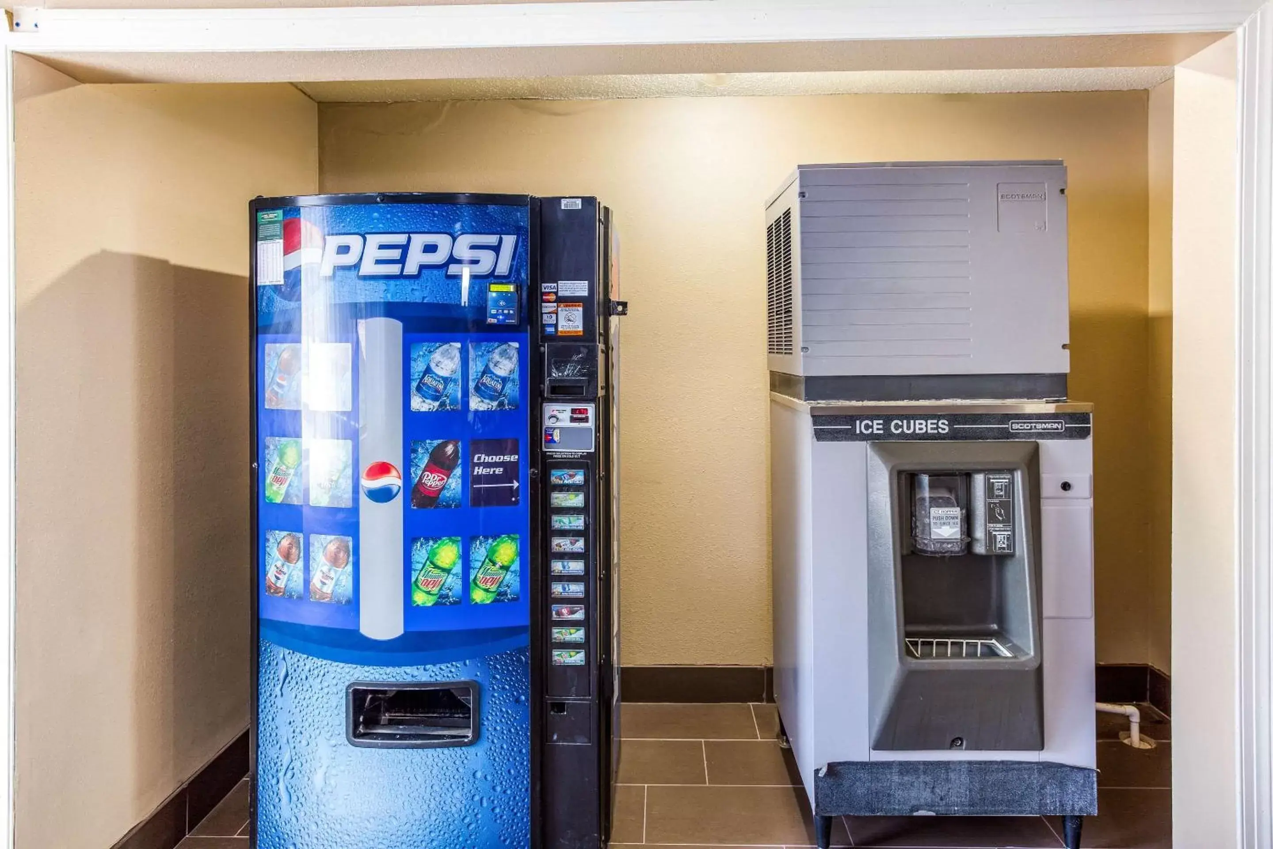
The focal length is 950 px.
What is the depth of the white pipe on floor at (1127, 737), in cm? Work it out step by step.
Edge pixels: (1107, 702), (1145, 748)
Real size ≈ 19.5 cm
Size in the image = sqrt((1145 - 1107)^2 + (748 - 702)^2) = 60 px
Depth = focal length * real size / size in the image = 950 * 19.5 / 60 = 308.8 cm
